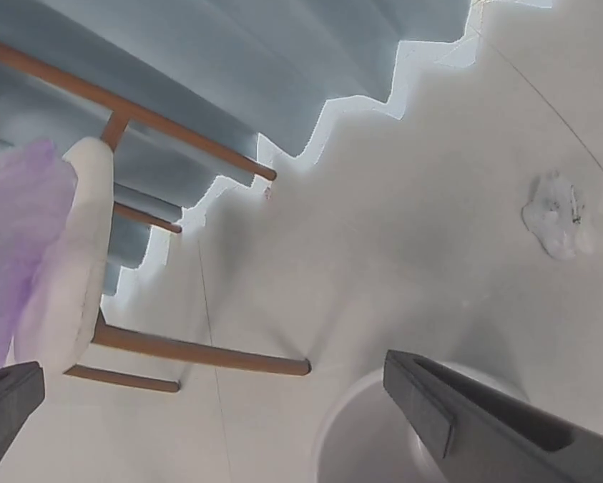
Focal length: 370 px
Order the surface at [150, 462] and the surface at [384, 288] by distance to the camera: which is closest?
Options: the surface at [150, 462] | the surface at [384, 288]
the surface at [384, 288]
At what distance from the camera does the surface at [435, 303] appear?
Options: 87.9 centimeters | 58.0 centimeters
58.0 centimeters
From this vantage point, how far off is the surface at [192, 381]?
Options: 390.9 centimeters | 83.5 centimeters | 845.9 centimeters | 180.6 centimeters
83.5 centimeters
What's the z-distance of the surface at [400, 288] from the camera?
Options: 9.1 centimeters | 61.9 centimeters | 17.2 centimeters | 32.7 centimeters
61.9 centimeters
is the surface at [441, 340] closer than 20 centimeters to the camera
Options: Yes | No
No
